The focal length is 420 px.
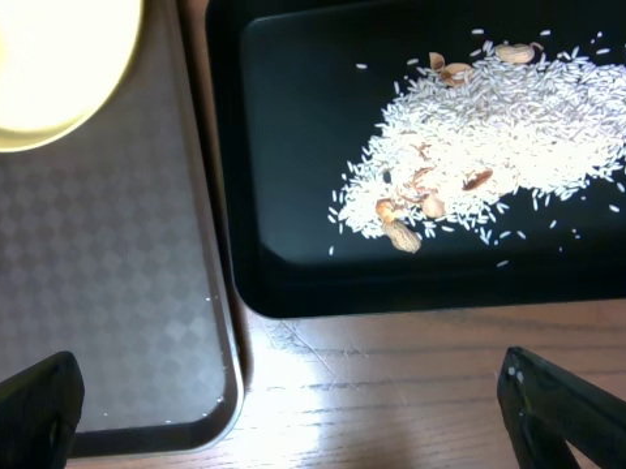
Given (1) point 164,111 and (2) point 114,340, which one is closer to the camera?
(1) point 164,111

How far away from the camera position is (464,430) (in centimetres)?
28.5

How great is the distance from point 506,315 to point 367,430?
118mm

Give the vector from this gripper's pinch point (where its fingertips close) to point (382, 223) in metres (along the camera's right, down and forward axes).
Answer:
(0.050, -0.041, 0.170)

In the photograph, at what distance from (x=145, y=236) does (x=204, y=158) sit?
0.215 ft

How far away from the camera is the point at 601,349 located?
27.4cm

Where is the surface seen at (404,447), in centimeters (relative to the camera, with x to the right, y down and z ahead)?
(6.1, 14.3, 28.8)

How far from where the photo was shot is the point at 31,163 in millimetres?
270

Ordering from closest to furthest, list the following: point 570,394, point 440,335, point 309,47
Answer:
point 570,394 → point 309,47 → point 440,335

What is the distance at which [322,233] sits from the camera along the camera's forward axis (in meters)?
0.268

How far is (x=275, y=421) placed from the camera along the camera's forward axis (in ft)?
0.948

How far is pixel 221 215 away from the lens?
0.884 feet

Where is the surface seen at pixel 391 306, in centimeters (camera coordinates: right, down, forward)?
(4.6, 4.3, 25.4)

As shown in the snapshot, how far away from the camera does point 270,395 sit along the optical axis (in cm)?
28.6

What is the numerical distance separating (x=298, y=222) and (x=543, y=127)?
0.153 metres

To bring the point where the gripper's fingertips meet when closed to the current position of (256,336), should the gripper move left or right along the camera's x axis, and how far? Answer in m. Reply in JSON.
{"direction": "left", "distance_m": 0.031}

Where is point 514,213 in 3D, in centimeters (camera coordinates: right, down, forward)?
(12.0, -1.3, 26.1)

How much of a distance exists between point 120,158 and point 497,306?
25.8cm

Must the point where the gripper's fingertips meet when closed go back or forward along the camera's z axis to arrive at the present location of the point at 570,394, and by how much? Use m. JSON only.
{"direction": "back", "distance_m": 0.019}

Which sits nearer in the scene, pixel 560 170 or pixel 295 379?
pixel 560 170

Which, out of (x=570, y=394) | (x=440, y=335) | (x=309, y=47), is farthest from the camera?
(x=440, y=335)

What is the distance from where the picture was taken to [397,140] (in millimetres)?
258

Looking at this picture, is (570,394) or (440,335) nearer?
(570,394)

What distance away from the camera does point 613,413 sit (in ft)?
0.224

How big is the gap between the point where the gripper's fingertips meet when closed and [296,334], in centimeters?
18.8

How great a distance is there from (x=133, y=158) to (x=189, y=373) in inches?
5.88

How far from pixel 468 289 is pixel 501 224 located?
0.044m
